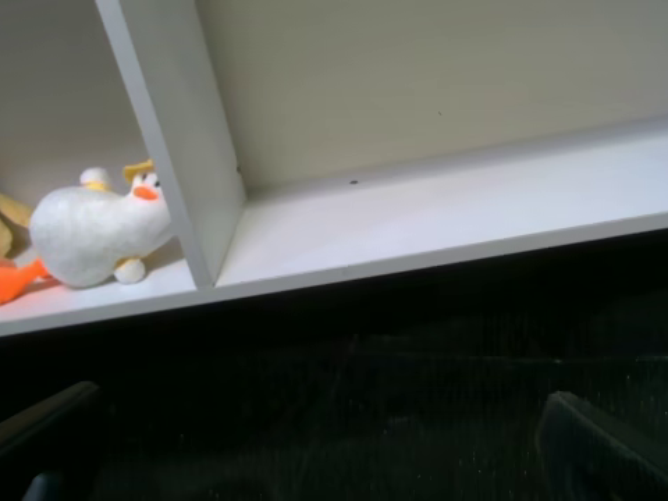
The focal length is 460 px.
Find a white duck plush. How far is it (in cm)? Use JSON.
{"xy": [98, 230], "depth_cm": 31.9}
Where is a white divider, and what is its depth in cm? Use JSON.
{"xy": [153, 28], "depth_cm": 28.2}
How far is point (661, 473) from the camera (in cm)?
6.4
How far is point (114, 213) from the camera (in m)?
0.322
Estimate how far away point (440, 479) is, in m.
0.257
